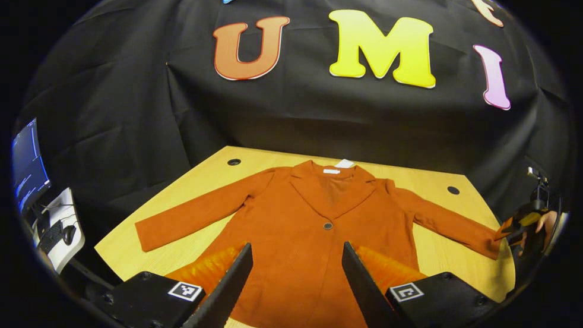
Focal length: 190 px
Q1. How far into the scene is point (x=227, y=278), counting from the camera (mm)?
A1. 84 millimeters

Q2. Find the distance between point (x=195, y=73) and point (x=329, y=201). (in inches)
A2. 30.6 inches

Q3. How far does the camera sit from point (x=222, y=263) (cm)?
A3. 10.2 centimeters

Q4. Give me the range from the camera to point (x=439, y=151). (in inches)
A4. 20.8 inches

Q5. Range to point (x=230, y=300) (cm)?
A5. 7.7 centimeters

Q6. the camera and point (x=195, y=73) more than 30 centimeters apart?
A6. yes

